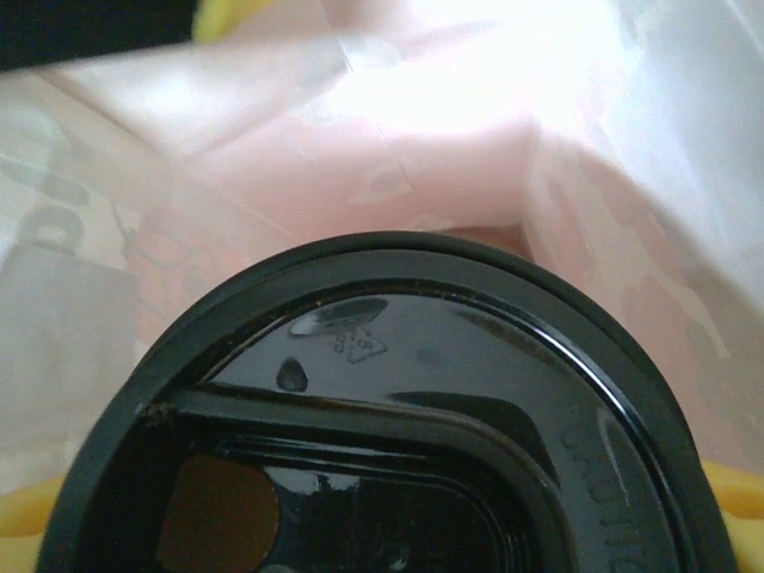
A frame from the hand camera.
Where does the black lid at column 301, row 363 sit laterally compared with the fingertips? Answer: Left by 1.4 cm
